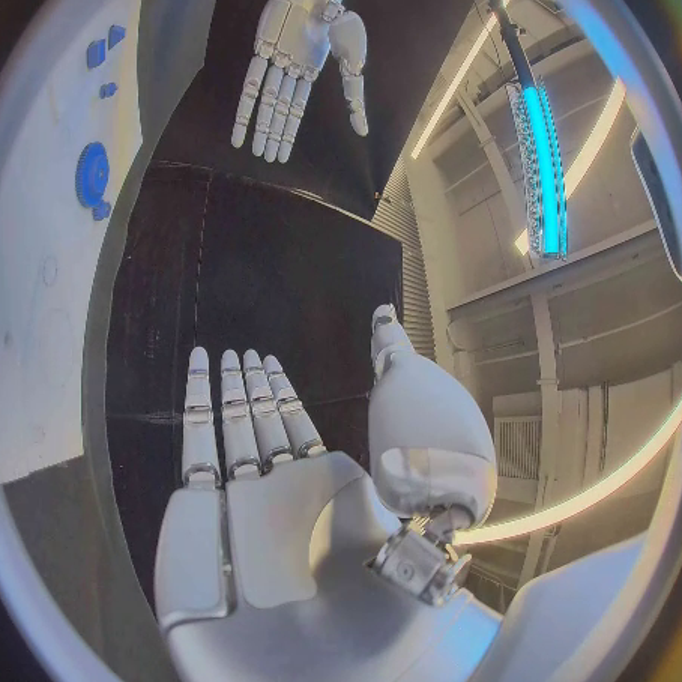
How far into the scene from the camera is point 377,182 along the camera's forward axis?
1.023m

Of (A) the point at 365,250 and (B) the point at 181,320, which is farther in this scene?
(A) the point at 365,250

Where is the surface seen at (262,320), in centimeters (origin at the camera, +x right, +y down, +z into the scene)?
(-30.9, -6.3, 76.0)

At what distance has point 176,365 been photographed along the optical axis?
0.608m

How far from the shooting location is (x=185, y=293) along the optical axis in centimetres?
60.9

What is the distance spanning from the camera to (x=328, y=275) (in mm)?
927

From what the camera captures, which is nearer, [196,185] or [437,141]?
[196,185]

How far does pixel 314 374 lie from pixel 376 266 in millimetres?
610

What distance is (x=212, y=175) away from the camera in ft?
2.071

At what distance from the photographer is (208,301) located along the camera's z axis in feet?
2.136

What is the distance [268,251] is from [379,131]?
74.9 cm

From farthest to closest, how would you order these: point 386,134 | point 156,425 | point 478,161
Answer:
point 478,161
point 386,134
point 156,425

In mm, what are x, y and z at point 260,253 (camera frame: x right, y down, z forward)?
(-326, -287, 758)

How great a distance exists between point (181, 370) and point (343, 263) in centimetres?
81.2

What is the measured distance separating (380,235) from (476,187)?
5.714 ft

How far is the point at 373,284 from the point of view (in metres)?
1.081

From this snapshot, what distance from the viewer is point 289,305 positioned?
0.821 metres

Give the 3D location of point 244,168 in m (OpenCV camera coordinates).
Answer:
(-0.409, -0.591, 0.688)

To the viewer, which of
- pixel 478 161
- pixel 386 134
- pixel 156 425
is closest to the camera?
pixel 156 425

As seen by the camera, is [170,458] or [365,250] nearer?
[170,458]

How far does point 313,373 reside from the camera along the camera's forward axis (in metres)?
0.822

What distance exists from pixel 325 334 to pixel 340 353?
9.8cm

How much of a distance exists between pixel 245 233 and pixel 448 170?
8.415 ft
